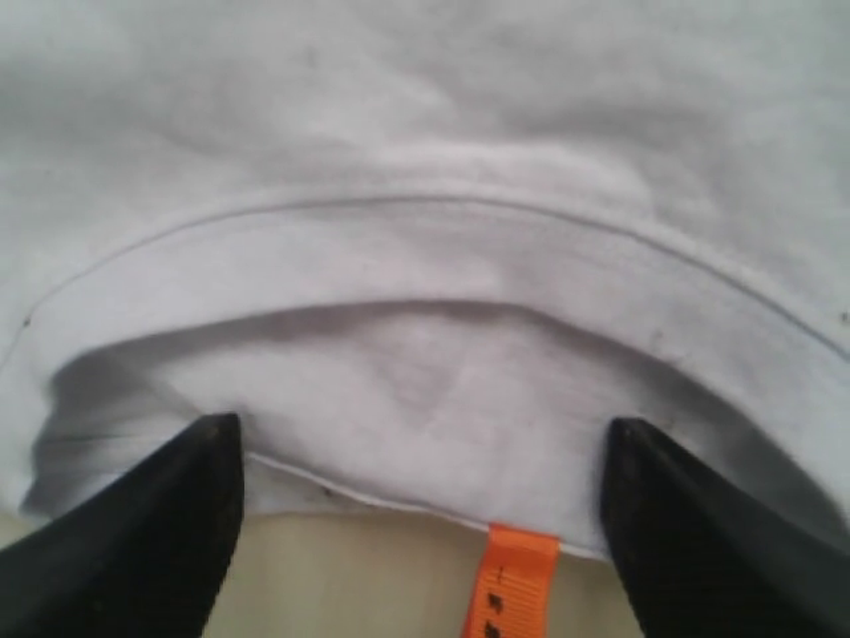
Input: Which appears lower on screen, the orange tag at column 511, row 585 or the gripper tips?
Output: the orange tag at column 511, row 585
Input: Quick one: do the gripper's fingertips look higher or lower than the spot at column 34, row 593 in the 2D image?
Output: higher
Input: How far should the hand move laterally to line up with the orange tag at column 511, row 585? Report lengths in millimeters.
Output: right 14
